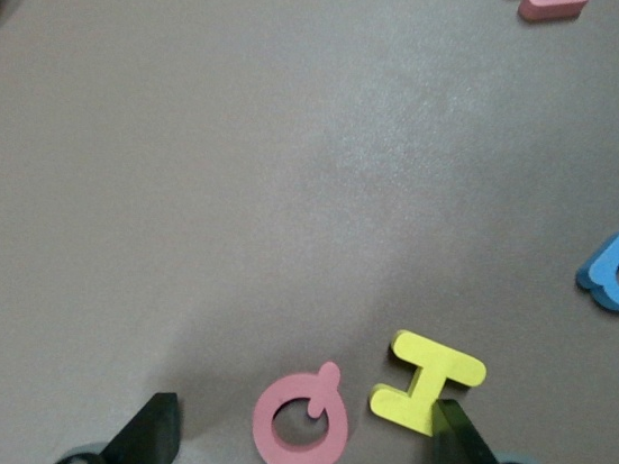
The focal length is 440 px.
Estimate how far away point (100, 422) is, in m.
0.150
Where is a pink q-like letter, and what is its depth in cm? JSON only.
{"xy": [299, 462], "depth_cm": 14.2}
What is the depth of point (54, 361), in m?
0.154
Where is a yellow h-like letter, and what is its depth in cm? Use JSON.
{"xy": [438, 362], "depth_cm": 14.6}
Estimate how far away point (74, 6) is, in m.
0.178
